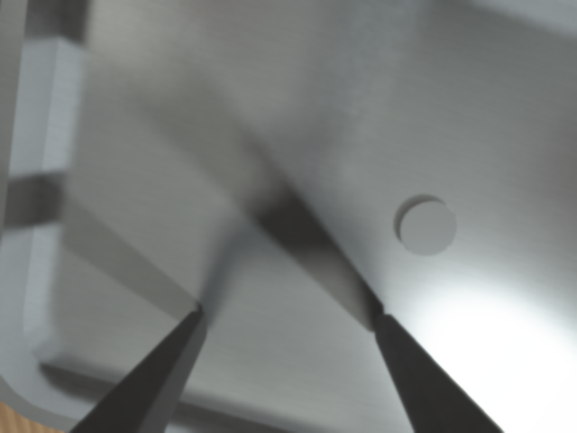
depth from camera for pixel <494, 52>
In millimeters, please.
99 millimeters
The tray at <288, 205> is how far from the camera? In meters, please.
0.111 meters
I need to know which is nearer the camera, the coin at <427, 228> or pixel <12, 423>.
The coin at <427, 228>
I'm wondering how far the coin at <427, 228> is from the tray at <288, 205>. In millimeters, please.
49 millimeters
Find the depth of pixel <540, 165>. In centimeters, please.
10.6 centimeters
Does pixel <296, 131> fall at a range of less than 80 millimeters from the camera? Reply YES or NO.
NO
